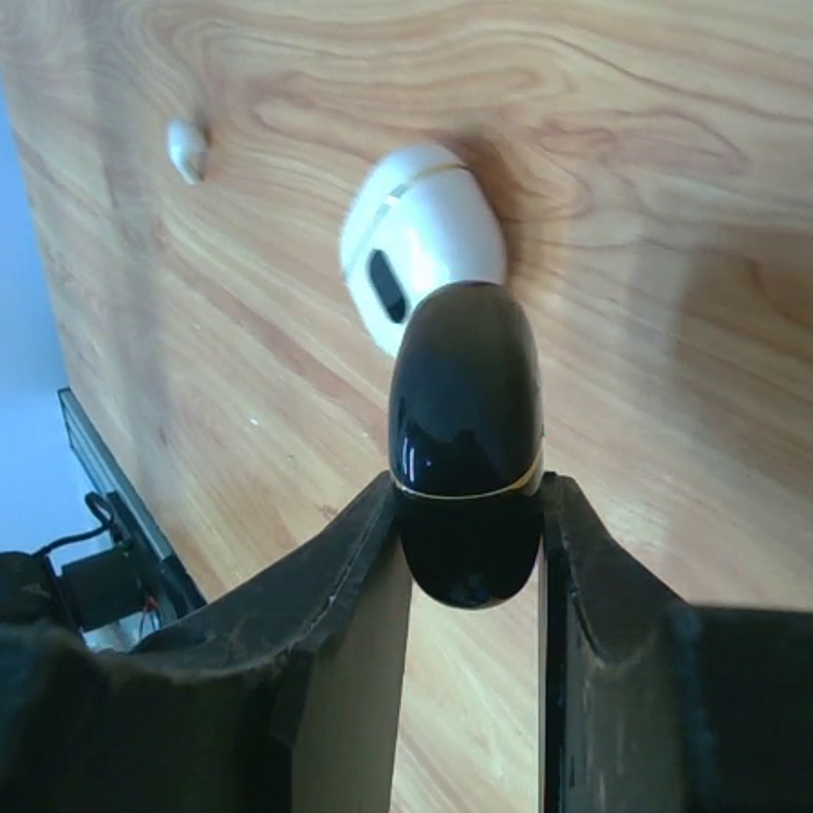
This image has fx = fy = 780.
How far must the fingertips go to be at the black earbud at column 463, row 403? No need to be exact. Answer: 0.04 m
